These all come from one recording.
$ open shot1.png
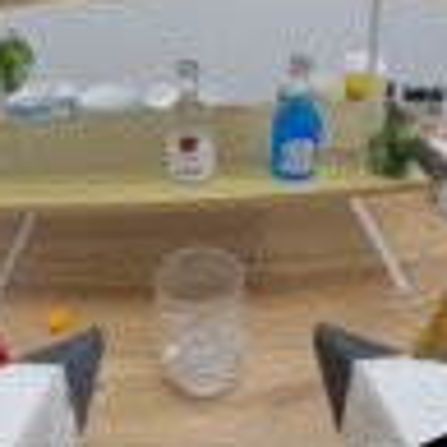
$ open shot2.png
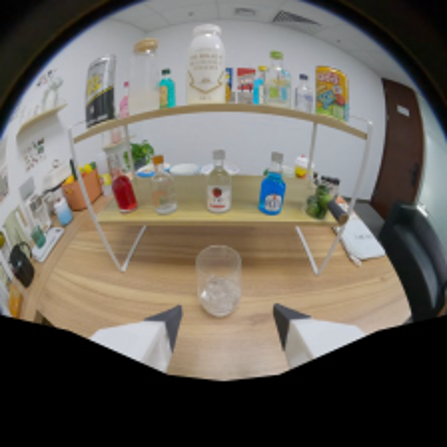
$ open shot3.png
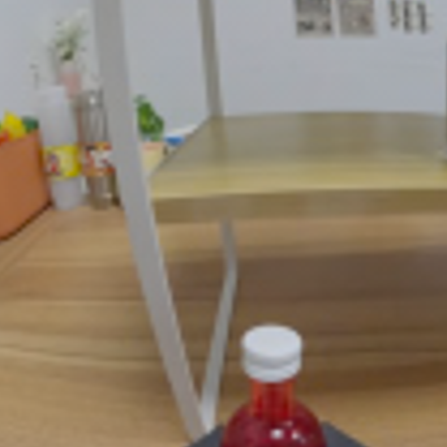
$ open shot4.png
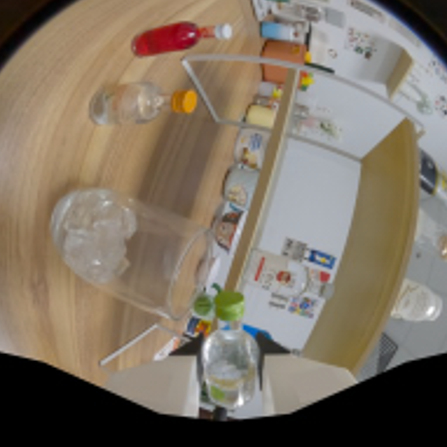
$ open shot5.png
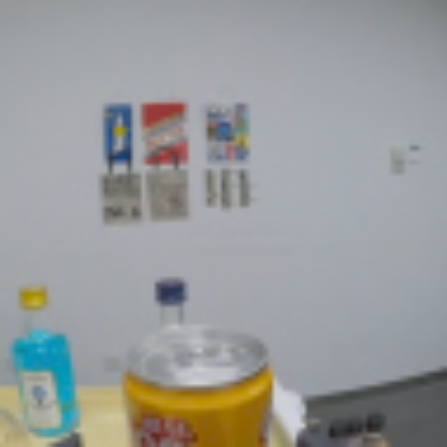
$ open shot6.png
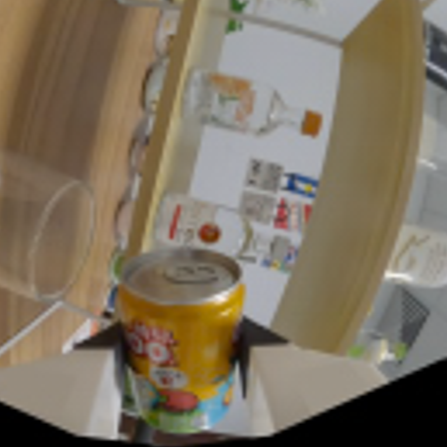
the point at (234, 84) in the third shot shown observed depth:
1.820 metres
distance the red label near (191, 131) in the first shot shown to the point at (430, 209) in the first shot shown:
0.428 metres
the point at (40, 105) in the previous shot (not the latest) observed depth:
1.778 metres
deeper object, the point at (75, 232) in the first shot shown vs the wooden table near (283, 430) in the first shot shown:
The point at (75, 232) in the first shot shown
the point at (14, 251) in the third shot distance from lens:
0.501 metres
